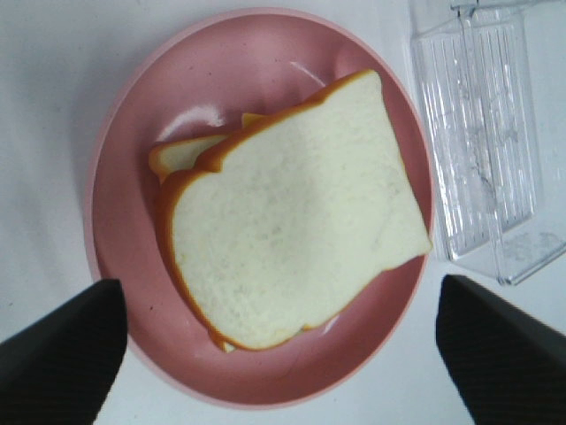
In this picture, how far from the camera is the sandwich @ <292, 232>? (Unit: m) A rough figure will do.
0.20
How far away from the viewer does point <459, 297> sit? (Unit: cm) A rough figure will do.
11
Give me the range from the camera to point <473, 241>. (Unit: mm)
354
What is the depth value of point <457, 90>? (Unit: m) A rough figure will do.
0.34
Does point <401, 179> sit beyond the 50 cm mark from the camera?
No.
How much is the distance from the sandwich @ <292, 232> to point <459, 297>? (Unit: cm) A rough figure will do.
10
